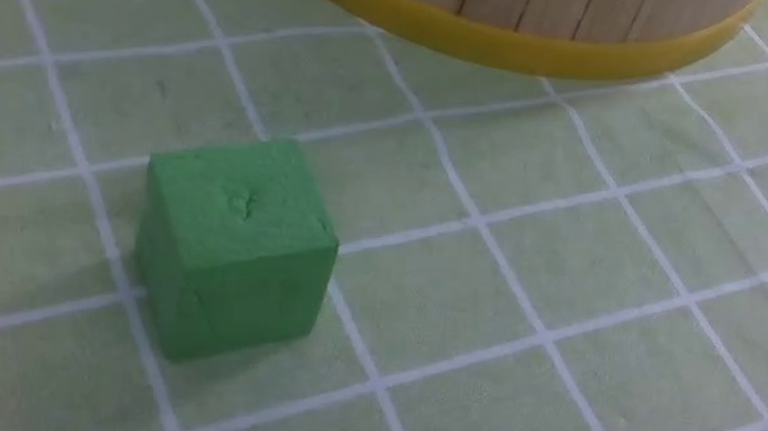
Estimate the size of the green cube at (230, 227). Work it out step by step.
Real span ~ 4.7 cm
Edges: (215, 146), (254, 345)
Span in pixels = sqrt((254 - 215)**2 + (345 - 146)**2) = 203 px
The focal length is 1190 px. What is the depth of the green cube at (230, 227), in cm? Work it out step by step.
Distance = focal length * real span / span in pixels = 1190 * 4.7 / 203 = 27.6 cm
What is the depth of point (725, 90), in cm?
40.2
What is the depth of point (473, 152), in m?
0.346
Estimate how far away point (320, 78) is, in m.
0.349
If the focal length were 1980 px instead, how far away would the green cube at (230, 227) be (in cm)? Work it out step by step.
Distance = focal length * real span / span in pixels = 1980 * 4.7 / 203 = 45.8 cm
